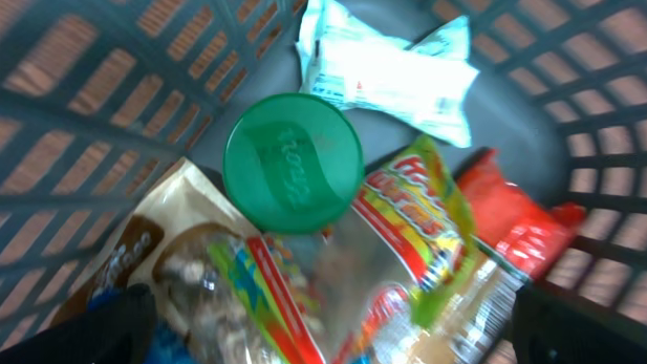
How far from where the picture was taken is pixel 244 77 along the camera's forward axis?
212 mm

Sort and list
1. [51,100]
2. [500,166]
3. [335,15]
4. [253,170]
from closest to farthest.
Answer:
[51,100], [253,170], [335,15], [500,166]

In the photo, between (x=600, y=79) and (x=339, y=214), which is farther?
(x=600, y=79)

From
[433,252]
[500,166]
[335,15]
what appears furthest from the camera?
[500,166]

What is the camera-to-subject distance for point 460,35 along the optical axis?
0.207 m

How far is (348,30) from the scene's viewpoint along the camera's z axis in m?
0.200

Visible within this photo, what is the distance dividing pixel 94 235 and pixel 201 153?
76 millimetres

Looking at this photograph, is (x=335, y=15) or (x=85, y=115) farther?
(x=335, y=15)

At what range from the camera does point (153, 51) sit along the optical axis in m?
0.129

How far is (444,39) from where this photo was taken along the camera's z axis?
0.673ft

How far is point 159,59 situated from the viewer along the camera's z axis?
135mm

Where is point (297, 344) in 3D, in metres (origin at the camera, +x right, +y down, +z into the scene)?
(-0.013, 0.082, 0.172)

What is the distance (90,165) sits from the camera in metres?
0.142

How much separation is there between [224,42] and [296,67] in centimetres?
7.0

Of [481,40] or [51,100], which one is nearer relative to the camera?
[51,100]

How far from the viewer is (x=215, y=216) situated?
0.715 feet

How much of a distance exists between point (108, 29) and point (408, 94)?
0.492 feet

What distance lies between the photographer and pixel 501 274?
0.204 meters

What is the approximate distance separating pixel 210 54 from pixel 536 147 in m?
0.233

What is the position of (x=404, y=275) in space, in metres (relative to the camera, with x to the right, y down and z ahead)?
(0.039, 0.045, 0.165)

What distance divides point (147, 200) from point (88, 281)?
5.6 centimetres

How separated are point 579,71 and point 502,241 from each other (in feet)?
0.356

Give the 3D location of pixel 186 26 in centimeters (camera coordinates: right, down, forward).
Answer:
(-5.4, -6.2, 13.5)
